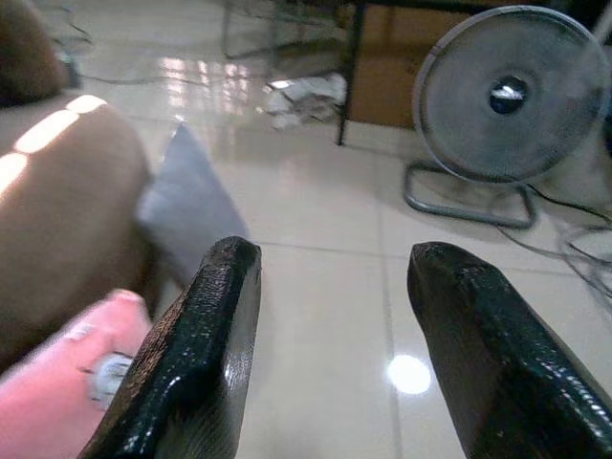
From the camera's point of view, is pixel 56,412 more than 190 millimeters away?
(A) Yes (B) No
A
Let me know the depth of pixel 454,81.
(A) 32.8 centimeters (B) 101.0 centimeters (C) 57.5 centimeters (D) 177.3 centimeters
B
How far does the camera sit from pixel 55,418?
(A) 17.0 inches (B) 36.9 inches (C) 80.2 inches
A
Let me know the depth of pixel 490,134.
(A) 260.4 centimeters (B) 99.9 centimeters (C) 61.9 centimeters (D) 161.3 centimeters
B
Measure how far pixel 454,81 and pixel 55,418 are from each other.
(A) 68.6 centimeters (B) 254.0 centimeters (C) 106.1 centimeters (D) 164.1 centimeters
C
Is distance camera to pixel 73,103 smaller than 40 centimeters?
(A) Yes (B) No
B
